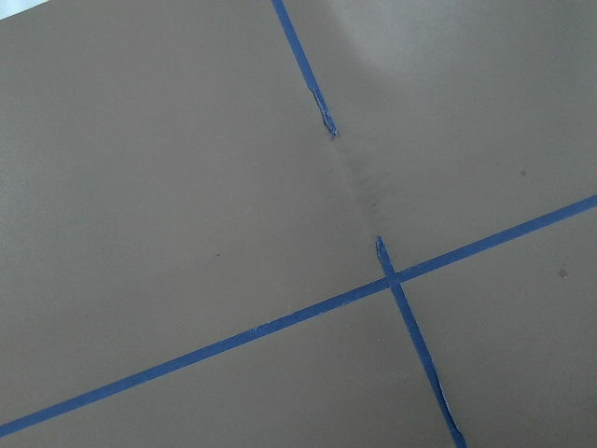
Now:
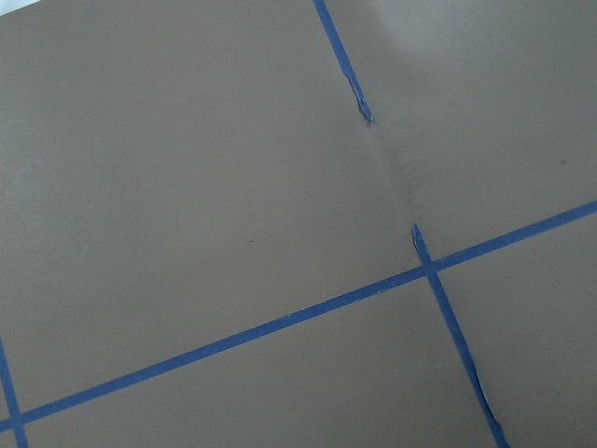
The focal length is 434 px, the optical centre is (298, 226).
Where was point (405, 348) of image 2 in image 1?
[369, 359]
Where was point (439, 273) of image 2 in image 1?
[403, 284]
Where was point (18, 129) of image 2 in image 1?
out of view
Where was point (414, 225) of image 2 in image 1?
[378, 237]
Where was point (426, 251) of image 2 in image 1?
[390, 263]
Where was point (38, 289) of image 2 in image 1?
[5, 305]
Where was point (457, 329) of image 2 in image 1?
[420, 340]
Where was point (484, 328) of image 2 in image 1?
[447, 338]
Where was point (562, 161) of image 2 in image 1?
[522, 173]
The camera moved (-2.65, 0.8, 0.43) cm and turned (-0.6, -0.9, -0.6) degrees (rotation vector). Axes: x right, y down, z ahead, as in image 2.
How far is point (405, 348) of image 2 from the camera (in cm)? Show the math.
Match in image 1: (369, 359)
Lens distortion: small
With the camera's turn undone = (369, 359) rotated by (0.6, 0.9, 0.6) degrees = (374, 355)
Disparity in x = 374 - 405 = -31 px
Pixels from centre = 374 - 298 = 76 px
Depth = (focal length * move right - pixels from centre * move ahead) / disparity = (434 * (-2.65) - 76 * 0.43) / (-31) = (-1150.1 - 32.68) / (-31) = -1182.78 / (-31) = 38.2 cm
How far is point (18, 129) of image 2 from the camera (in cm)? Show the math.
Match in image 1: out of view, so can't triangulate
Depth ≈ 44.0 cm
